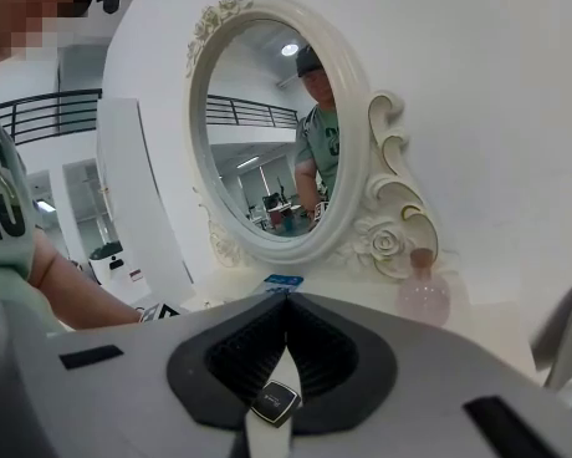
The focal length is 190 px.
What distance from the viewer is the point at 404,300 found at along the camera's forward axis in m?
0.25

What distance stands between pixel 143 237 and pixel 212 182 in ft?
2.29

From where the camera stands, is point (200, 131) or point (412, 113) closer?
point (412, 113)

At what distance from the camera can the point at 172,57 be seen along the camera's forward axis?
0.48m

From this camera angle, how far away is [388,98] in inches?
8.17

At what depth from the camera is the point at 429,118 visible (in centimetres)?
21.2

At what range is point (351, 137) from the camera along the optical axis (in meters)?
0.26

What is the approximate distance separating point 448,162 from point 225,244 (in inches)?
24.02

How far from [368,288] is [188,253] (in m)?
0.93

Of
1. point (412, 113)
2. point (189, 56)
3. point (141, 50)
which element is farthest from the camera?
point (141, 50)

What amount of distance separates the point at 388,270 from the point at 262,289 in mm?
315

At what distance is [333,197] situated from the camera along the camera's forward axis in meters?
0.33

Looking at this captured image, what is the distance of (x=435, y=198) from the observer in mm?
256

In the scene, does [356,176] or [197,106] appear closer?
[356,176]

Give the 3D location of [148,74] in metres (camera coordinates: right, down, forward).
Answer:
(-0.728, -0.786, 0.645)

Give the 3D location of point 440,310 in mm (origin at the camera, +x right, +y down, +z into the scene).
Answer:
(201, 113, 201)

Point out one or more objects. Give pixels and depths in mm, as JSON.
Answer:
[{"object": "pink bottle", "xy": [427, 291], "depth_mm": 211}]

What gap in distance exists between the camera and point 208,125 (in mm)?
527
